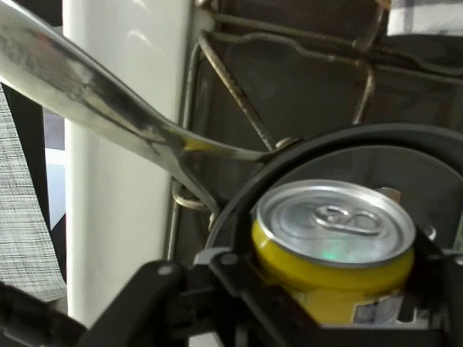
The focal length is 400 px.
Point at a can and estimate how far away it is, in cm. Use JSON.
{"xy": [331, 269], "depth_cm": 12.0}
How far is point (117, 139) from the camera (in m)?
0.173
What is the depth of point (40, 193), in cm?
46.5
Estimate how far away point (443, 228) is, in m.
0.247
